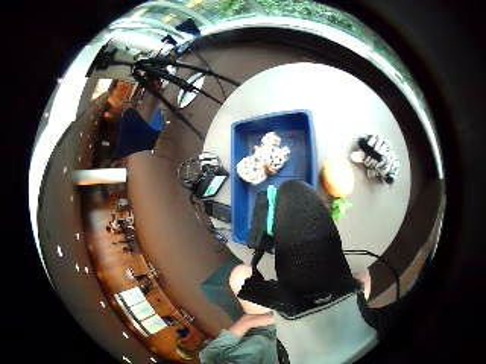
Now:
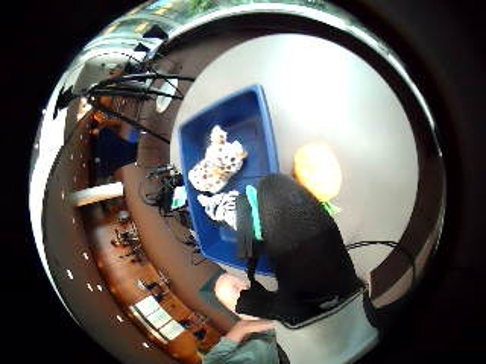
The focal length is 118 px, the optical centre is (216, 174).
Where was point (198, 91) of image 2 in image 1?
[242, 97]
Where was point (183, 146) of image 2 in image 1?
[234, 141]
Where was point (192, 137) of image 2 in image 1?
[242, 134]
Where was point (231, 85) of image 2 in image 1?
[278, 99]
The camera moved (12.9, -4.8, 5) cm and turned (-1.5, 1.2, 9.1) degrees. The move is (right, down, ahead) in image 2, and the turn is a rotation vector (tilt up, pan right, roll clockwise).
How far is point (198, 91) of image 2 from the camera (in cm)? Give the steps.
Match in image 1: (242, 97)
Lens distortion: too large to triangulate
Estimated depth ≈ 38.1 cm
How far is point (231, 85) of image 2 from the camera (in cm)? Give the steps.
Match in image 1: (278, 99)
Lens distortion: too large to triangulate
Estimated depth ≈ 30.4 cm
